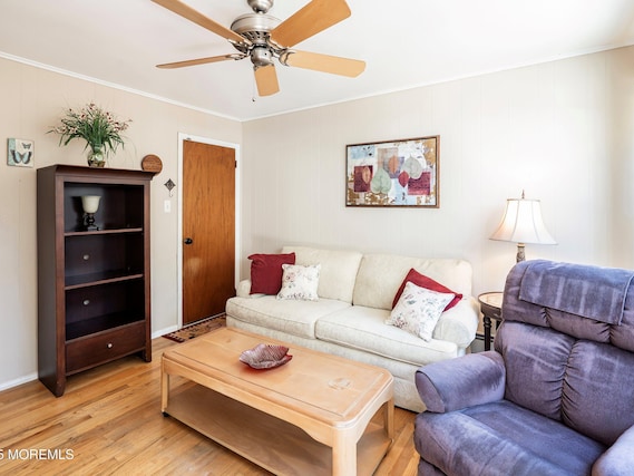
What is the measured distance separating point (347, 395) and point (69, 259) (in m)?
2.54

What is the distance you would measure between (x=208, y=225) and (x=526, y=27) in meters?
3.36

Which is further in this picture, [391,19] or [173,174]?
[173,174]

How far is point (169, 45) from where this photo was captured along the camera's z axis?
2368 mm

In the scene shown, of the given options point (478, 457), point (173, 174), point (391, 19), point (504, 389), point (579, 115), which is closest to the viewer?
point (478, 457)

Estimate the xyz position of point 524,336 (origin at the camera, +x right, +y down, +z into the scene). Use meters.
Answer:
(1.02, 0.48, 1.73)

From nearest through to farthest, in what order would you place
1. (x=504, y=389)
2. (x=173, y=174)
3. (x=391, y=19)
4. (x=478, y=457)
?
(x=478, y=457)
(x=504, y=389)
(x=391, y=19)
(x=173, y=174)

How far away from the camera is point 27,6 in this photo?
1.94 m

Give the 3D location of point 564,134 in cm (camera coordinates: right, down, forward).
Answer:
(179, -75, 254)

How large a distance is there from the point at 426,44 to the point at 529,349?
1964 millimetres

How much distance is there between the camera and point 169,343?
3459 mm

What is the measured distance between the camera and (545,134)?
261 cm

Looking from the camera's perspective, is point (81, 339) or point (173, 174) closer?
point (81, 339)

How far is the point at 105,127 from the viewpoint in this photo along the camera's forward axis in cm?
277

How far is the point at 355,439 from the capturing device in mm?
1528

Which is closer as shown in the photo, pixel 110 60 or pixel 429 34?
pixel 429 34

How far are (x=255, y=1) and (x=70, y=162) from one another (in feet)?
7.14

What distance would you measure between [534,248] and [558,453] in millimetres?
1737

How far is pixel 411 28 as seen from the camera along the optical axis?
2.13 m

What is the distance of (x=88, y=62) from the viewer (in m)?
2.69

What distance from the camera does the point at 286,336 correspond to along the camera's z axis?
2.91 metres

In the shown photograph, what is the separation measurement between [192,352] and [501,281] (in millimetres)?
2366

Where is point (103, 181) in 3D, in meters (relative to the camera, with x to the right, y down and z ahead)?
(-1.61, -0.43, 2.67)
